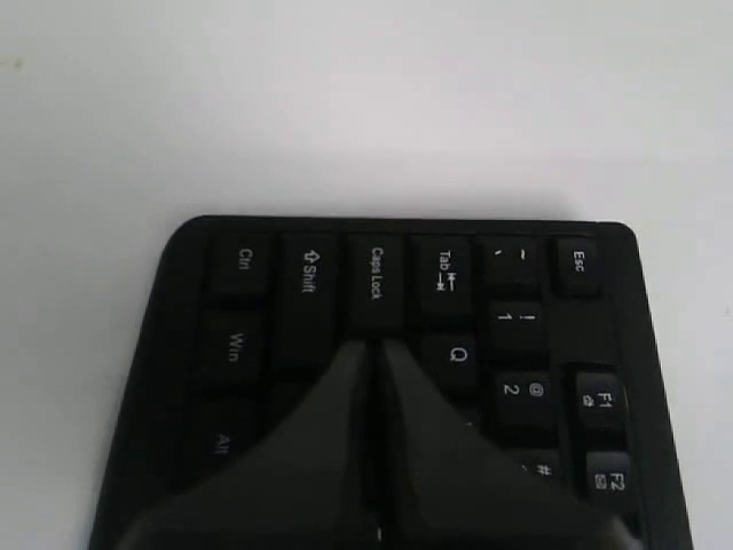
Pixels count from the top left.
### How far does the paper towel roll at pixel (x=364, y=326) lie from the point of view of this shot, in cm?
Not in the image.

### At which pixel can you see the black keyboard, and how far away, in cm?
(x=265, y=275), 15.7 cm

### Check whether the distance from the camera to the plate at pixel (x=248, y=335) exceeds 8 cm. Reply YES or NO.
Not in this picture.

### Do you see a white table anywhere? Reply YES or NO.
YES.

